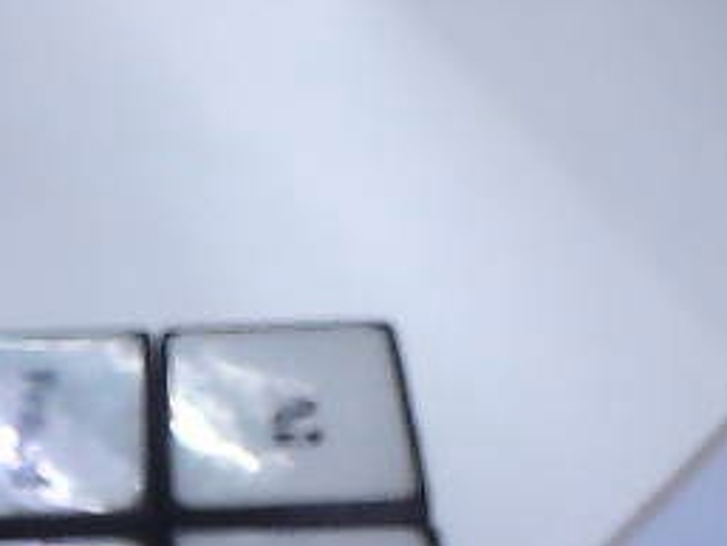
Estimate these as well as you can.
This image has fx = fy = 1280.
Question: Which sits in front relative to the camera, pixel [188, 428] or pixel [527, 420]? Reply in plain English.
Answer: Of pixel [188, 428] and pixel [527, 420], the camera is closer to pixel [188, 428].

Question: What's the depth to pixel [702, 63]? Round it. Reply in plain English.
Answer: The camera sees pixel [702, 63] at a depth of 11 in.

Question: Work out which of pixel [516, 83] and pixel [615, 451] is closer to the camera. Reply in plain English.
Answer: Comparing pixel [516, 83] with pixel [615, 451], the nearer to the camera is pixel [615, 451].

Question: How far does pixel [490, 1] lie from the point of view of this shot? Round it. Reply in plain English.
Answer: Pixel [490, 1] sits 11 in from the camera.

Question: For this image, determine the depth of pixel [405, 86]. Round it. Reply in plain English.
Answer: From the lens, pixel [405, 86] is about 10 in away.

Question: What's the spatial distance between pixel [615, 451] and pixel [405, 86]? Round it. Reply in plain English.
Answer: From pixel [615, 451] to pixel [405, 86] it is 3 in.

